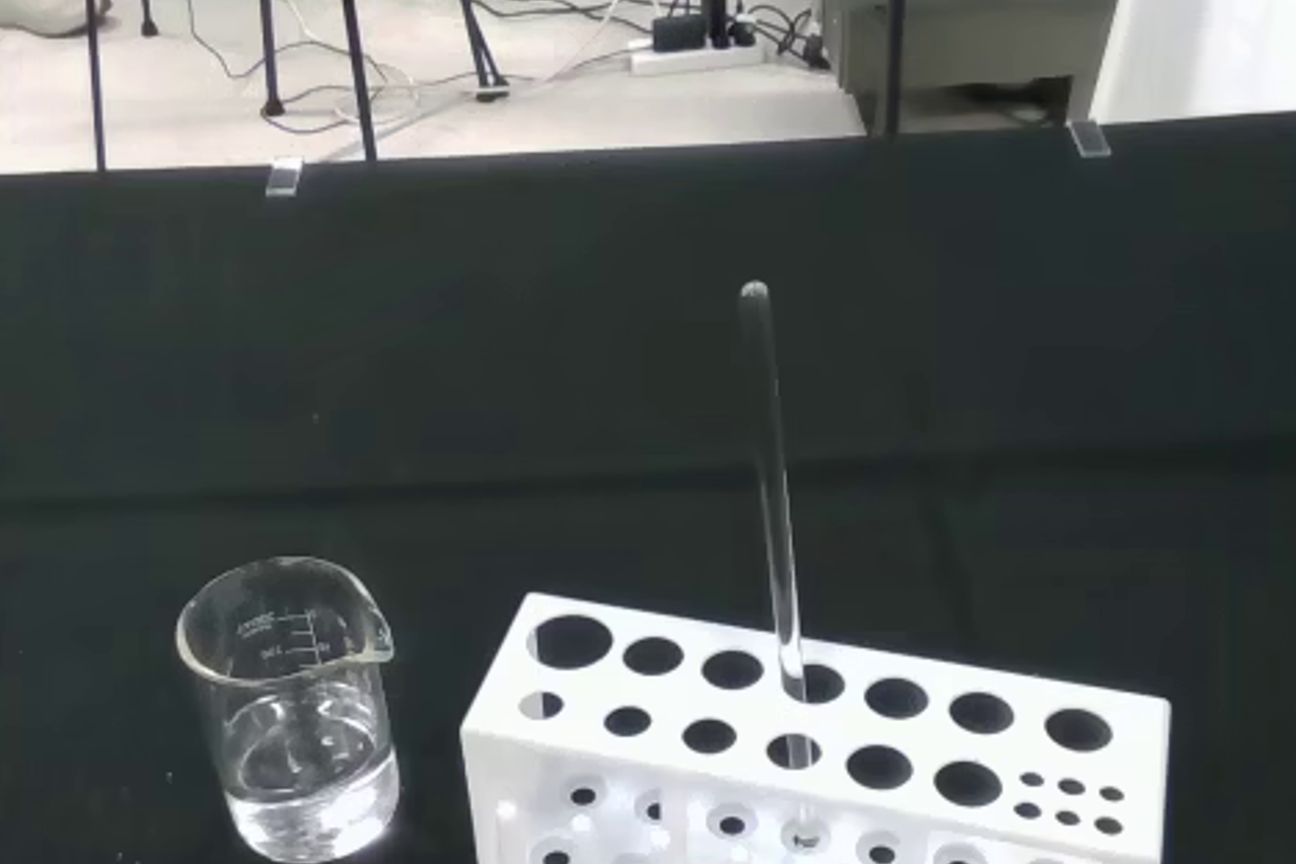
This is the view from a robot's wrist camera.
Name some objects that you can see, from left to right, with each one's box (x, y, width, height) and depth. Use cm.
- glass beaker: [177, 557, 222, 307], 64.3 cm
- white power strip: [631, 42, 139, 33], 288.3 cm
- glass stirring rod: [739, 282, 81, 565], 47.4 cm

